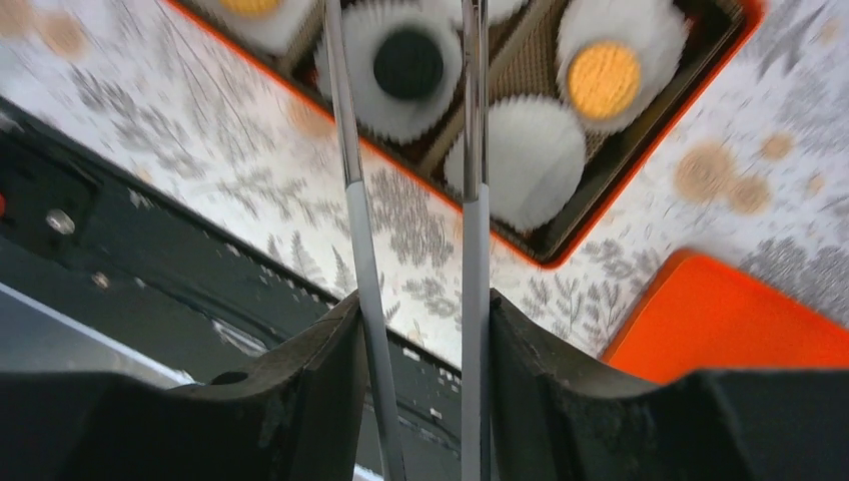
Which of the image's two halves, left or right, should you print if you want the yellow cookie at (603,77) out of the print? -> Left
If y counts upward from the bottom of the image, does max(y of the yellow cookie, y of the orange lid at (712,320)) equal the y of the yellow cookie? -> Yes
